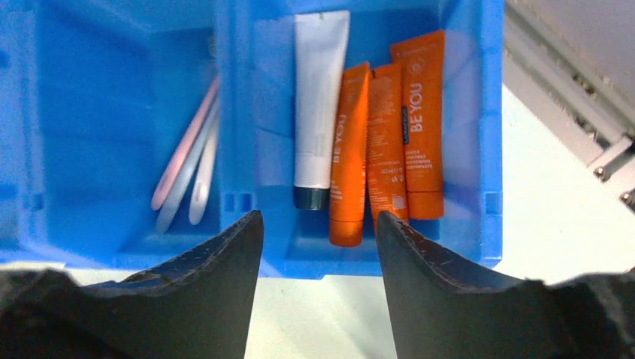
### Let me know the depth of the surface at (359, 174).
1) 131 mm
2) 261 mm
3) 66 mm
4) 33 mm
2) 261 mm

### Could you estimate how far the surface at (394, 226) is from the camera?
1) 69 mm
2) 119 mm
2) 119 mm

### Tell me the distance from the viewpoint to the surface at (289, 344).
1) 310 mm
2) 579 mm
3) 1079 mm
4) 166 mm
1) 310 mm

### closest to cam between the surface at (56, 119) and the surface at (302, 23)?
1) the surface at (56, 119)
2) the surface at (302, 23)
1) the surface at (56, 119)

